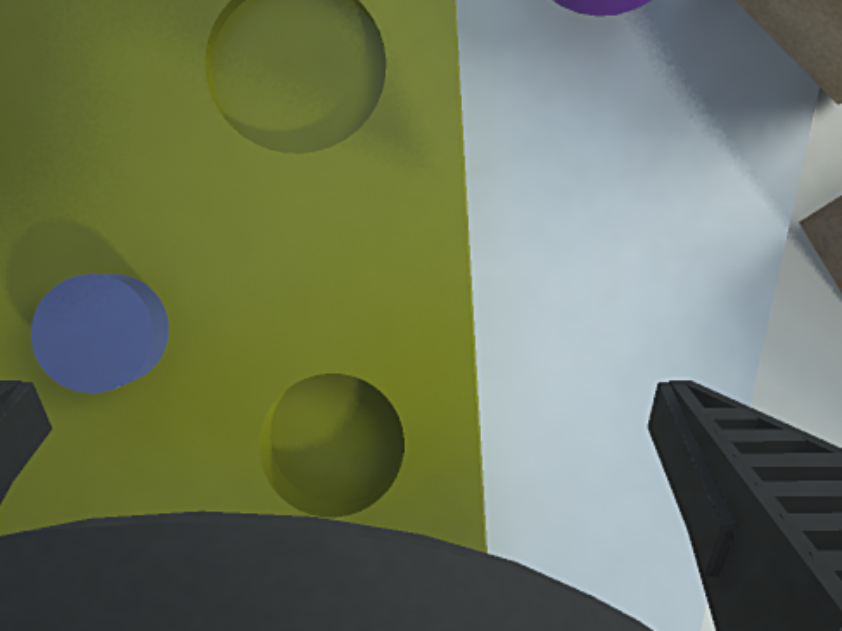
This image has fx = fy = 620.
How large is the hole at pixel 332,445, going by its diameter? 0.031 m
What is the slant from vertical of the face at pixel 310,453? 90°
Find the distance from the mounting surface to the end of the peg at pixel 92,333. 0.007 m
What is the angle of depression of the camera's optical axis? 85°
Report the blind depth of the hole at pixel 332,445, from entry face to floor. 0.009 m
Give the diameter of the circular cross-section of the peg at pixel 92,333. 0.024 m
